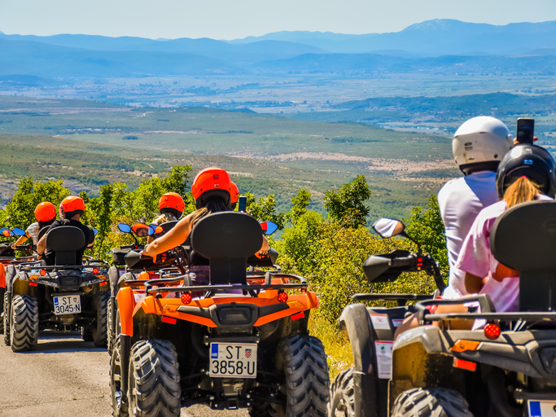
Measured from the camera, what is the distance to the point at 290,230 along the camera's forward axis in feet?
246

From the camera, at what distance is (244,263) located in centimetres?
616

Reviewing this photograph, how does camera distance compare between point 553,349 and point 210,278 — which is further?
point 210,278

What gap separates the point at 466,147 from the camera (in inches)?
200

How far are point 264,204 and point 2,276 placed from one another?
56498mm

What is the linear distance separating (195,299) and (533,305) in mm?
2964

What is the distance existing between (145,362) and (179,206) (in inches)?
202

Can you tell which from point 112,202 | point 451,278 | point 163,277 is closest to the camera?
point 451,278

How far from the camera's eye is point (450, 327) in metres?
4.10

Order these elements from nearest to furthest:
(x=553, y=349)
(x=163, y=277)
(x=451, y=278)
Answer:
(x=553, y=349) → (x=451, y=278) → (x=163, y=277)

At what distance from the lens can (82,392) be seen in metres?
8.42

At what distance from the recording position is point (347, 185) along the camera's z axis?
187ft

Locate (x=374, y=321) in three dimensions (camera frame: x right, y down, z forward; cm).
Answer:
(60, 70, 501)

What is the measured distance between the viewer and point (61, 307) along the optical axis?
12125 millimetres

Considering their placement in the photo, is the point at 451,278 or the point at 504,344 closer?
the point at 504,344

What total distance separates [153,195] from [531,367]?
6524cm

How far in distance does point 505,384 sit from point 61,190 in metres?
65.4

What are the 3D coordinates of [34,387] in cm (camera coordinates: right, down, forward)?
(-264, 194, 873)

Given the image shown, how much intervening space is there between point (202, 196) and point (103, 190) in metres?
69.4

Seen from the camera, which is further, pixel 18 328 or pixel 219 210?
pixel 18 328

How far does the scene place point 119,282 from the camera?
30.2 ft

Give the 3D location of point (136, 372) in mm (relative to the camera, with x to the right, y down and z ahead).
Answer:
(-1014, 1175, 5763)

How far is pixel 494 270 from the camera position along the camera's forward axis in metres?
3.96
